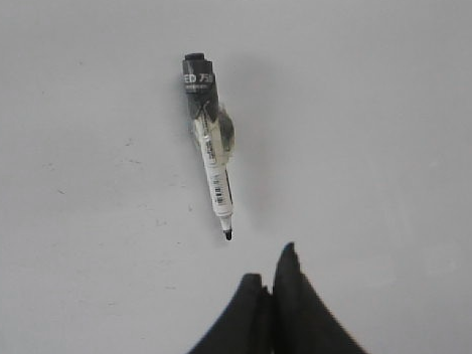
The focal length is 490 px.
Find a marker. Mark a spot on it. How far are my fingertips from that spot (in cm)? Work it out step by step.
Where the fingertips would meet: at (274, 338), depth ≈ 11.6 cm
Marker: at (211, 127), depth ≈ 32.9 cm
Ahead = object depth - fingertip depth = 32.9 - 11.6 = 21.3 cm
Right of the fingertips ≈ -4.3 cm
Down from the fingertips ≈ -8.0 cm
Distance = √(ahead² + right² + down²) = √(21.3² + (-4.3)² + (-8.0)²) = 23.2 cm
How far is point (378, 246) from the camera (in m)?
0.403
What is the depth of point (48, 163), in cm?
35.0
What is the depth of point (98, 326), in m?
0.398
